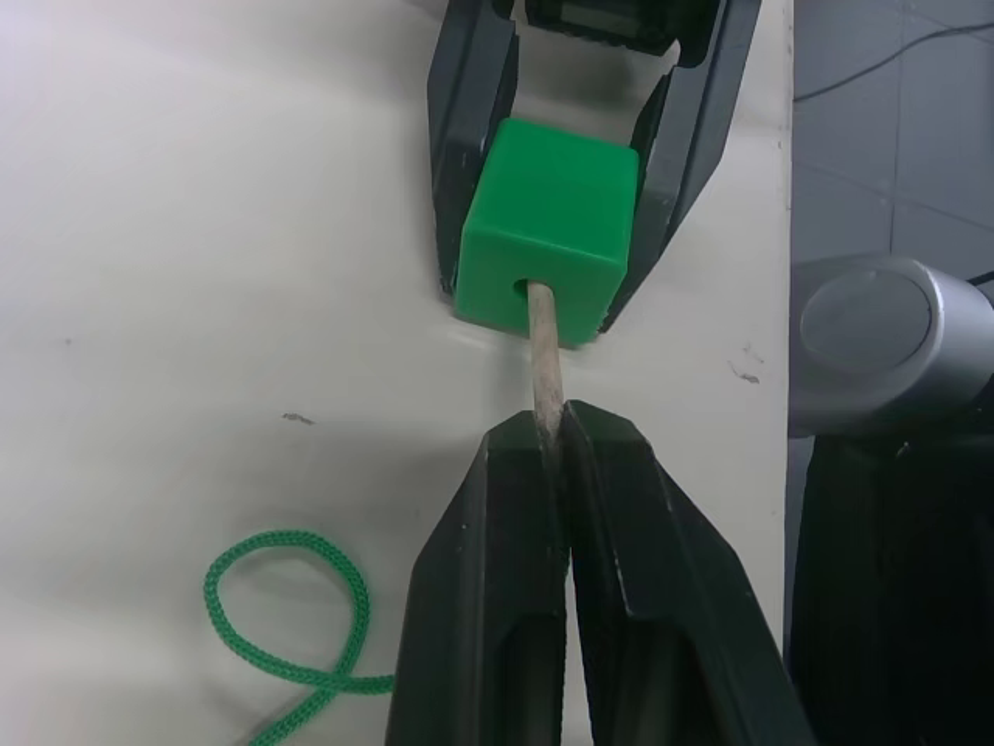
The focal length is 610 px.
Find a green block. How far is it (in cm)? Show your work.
Location: (550, 216)
Edge pixels: (470, 214), (628, 254)
Apparent span = sqrt((628 - 470)^2 + (254 - 214)^2) = 163 px
Real span ≈ 2.9 cm
Distance from the camera = focal length * real span / apparent span = 610 * 2.9 / 163 = 10.9 cm
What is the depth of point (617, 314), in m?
0.132
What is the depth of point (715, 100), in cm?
11.7
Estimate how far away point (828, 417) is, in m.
0.305
